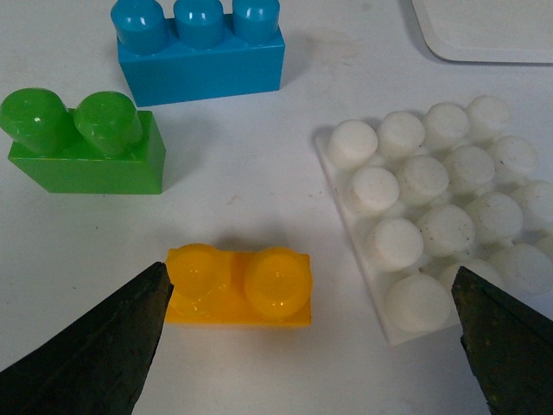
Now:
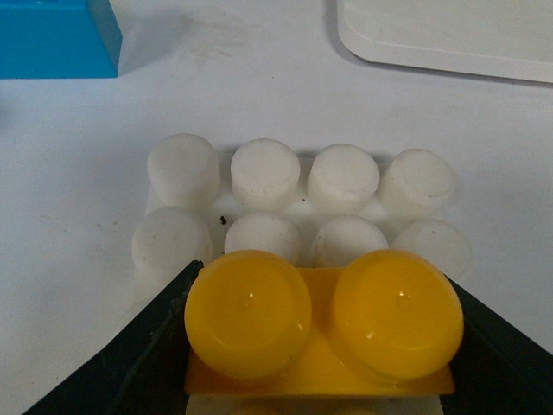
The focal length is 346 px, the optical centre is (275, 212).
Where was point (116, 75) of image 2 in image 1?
[279, 88]
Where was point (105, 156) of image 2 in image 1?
[295, 148]
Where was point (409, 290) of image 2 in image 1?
moved
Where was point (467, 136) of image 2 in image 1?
[525, 108]
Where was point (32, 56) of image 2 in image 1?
[232, 81]
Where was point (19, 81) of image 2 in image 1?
[213, 100]
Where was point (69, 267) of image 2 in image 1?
[302, 224]
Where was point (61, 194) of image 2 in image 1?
[277, 177]
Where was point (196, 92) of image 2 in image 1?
[337, 95]
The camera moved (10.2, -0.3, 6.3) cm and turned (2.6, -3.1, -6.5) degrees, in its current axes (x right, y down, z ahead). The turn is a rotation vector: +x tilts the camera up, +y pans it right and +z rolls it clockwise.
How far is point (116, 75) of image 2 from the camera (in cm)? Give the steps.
Match in image 1: (279, 88)
Lens distortion: small
Without the rotation = (279, 88) rotated by (-2.6, 3.1, 6.5) degrees = (310, 107)
Parallax in x = 310 - 116 = 194 px
Pixels from centre = 310 - 275 = 35 px
Depth = (focal length * move right - pixels from centre * move ahead) / parallax = (346 * 10.2 - 35 * 6.3) / 194 = (3529.2 - 220.5) / 194 = 3308.7 / 194 = 17.1 cm
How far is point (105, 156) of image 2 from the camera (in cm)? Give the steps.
Match in image 1: (295, 148)
Lens distortion: small
Without the rotation = (295, 148) rotated by (-2.6, 3.1, 6.5) degrees = (320, 168)
Parallax in x = 320 - 105 = 215 px
Pixels from centre = 320 - 275 = 45 px
Depth = (focal length * move right - pixels from centre * move ahead) / parallax = (346 * 10.2 - 45 * 6.3) / 215 = (3529.2 - 283.5) / 215 = 3245.7 / 215 = 15.1 cm
